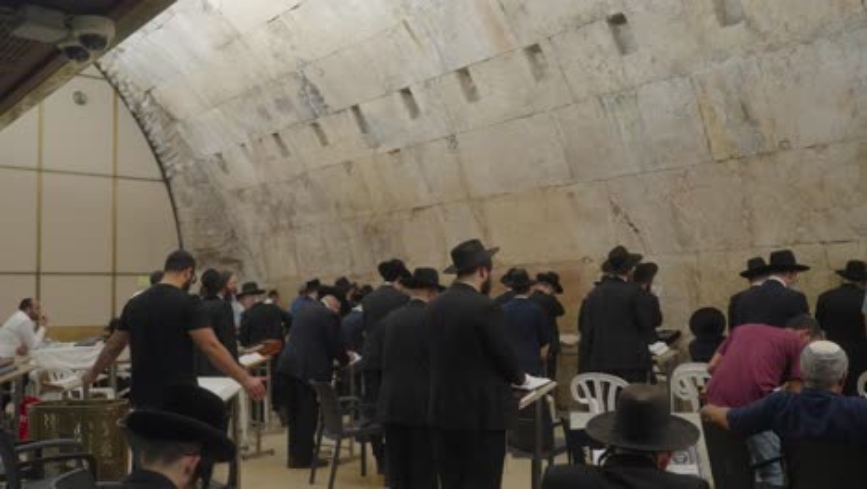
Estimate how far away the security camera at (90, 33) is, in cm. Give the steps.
Endpoints: (71, 31), (115, 31)
Actual size ≈ 20.8 cm
Size in the image = 115 - 71 = 44 px
Focal length ≈ 860 px
Distance = focal length · actual size / size in the image = 860 · 20.8 / 44 = 406.5 cm
